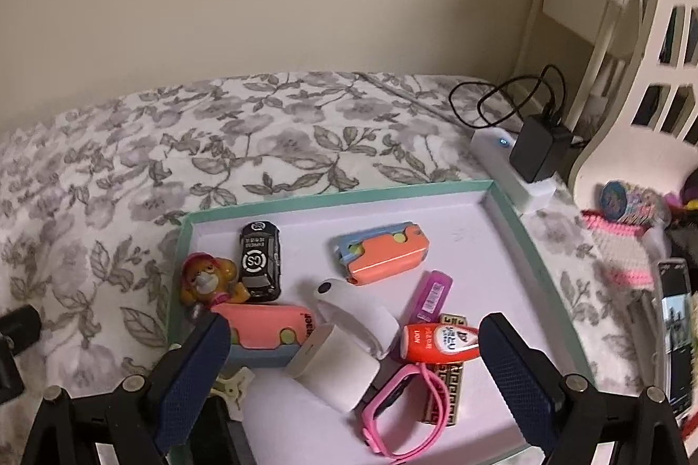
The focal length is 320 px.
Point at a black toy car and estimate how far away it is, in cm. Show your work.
Pixel: (259, 260)
Edge pixels: (239, 262), (280, 262)
Span in pixels = 280 - 239 = 41 px
Actual span ≈ 3.1 cm
Distance from the camera = focal length * actual span / span in pixels = 320 * 3.1 / 41 = 24.2 cm
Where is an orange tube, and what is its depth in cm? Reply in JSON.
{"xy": [439, 342], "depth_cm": 18.7}
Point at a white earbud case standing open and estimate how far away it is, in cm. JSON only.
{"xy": [343, 337], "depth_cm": 18.3}
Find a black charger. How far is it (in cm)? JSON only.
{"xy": [537, 152], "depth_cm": 27.5}
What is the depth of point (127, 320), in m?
0.218
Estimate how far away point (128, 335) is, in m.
0.210
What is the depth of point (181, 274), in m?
0.217
